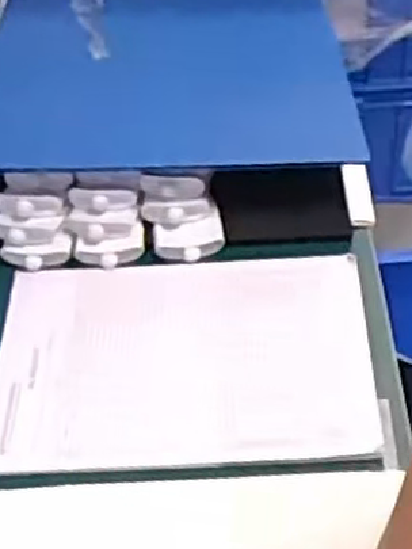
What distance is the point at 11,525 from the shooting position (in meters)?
0.69

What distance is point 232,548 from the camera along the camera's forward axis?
0.68 m

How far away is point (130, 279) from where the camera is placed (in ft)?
2.73

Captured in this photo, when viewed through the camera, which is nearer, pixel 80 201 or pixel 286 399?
pixel 286 399

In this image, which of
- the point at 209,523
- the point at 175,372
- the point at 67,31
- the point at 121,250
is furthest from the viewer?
the point at 67,31

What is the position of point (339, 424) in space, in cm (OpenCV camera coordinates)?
(9.5, 10.7, 70.4)

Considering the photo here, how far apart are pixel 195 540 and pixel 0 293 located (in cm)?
29.0

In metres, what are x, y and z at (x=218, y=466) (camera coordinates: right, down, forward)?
(0.009, 0.134, 0.694)

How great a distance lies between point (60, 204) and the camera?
0.86 m

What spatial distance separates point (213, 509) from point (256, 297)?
19.3 cm

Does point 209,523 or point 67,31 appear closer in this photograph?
point 209,523

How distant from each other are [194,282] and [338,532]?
247 mm

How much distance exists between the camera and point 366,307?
2.620 feet

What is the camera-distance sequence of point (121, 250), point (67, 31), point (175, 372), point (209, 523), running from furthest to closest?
point (67, 31)
point (121, 250)
point (175, 372)
point (209, 523)

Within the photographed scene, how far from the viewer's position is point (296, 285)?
2.662 feet

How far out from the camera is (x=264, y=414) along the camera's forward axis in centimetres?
72.5

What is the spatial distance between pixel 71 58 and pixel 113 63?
0.04 meters

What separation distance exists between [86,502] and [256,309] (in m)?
0.21

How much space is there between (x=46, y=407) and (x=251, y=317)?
0.17 metres

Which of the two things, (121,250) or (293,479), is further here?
(121,250)

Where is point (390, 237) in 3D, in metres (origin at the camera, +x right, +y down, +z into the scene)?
(0.398, -0.079, 2.125)

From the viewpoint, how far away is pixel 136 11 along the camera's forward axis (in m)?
1.08

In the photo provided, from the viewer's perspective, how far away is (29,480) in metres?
0.70
